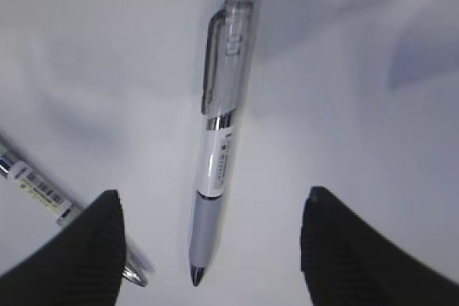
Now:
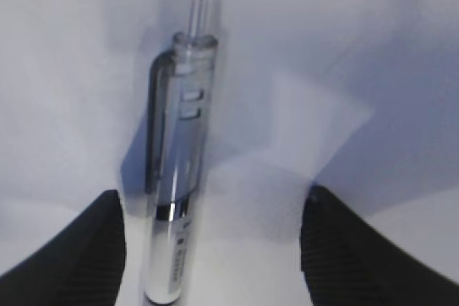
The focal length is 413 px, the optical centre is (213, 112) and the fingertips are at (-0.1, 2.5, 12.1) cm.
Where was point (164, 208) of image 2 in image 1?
[212, 120]
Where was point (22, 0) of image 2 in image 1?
out of view
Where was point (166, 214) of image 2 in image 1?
[214, 125]
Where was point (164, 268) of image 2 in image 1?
[211, 168]
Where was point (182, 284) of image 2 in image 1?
[224, 183]
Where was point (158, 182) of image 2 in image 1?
[210, 100]
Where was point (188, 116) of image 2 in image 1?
[231, 53]
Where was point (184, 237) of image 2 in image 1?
[226, 144]
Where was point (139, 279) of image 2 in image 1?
[195, 173]
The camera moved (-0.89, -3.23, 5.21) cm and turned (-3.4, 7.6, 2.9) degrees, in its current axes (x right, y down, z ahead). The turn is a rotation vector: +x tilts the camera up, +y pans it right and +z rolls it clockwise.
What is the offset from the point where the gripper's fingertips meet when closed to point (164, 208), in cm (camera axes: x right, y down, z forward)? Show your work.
Match in image 1: (212, 120)
Lens distortion: small
Without the rotation = (212, 120) rotated by (3.4, -7.6, -2.9) degrees = (157, 97)
Shift in y = 97 − 208 = -111 px
Pixels from centre = 97 − 112 = -15 px
Depth = (focal length × move down − pixels from centre × move ahead) ÷ shift = (413 × (-3.23) − (-15) × 5.21) ÷ (-111) = (-1333.99 − (-78.15)) ÷ (-111) = -1255.84 ÷ (-111) = 11.3 cm
Right of the camera = (x − centre x) × depth ÷ focal length = (164 − 213) × 11.3 ÷ 413 = -1.3 cm
Down from the camera = (y − centre y) × depth ÷ focal length = (208 − 112) × 11.3 ÷ 413 = 2.6 cm
Offset = (right, down, depth) − fingertips = (-1.3, 2.6, 11.3) − (-0.1, 2.5, 12.1) = (-1.2, 0.1, -0.8) cm
Between the fingers? yes
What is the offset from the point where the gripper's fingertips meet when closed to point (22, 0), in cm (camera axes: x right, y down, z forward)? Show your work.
Match in image 1: out of view, so can't triangulate
Depth by eye ≈ 10.3 cm
Right of the camera = (x − centre x) × depth ÷ focal length = (22 − 213) × 10.3 ÷ 413 = -4.8 cm
Down from the camera = (y − centre y) × depth ÷ focal length = (0 − 112) × 10.3 ÷ 413 = -2.8 cm
Offset = (right, down, depth) − fingertips = (-4.8, -2.8, 10.3) − (-0.1, 2.5, 12.1) = (-4.7, -5.3, -1.8) cm
Between the fingers? no
